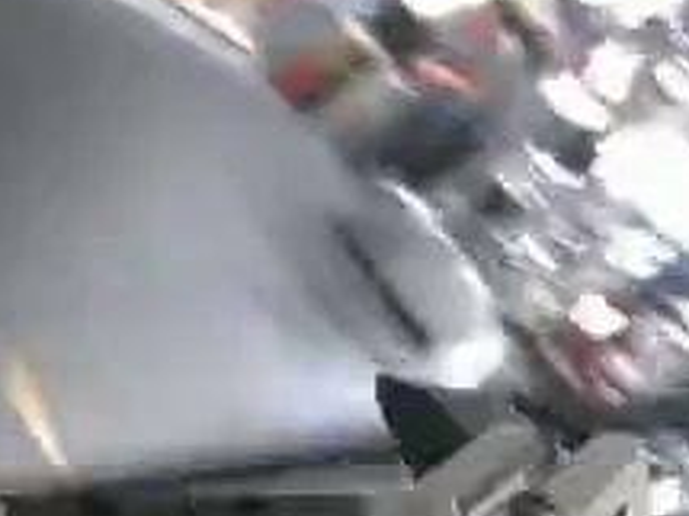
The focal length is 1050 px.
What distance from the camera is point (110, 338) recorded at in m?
1.16

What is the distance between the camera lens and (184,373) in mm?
1283

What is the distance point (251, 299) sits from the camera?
1.72 m

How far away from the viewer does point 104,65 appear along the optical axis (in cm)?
178.8

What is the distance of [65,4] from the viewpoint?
183.5 cm

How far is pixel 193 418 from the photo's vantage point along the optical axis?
123.5 cm

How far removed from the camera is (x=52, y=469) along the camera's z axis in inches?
35.08

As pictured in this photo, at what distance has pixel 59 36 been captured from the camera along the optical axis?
65.43 inches

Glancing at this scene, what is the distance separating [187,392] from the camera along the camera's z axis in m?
1.26
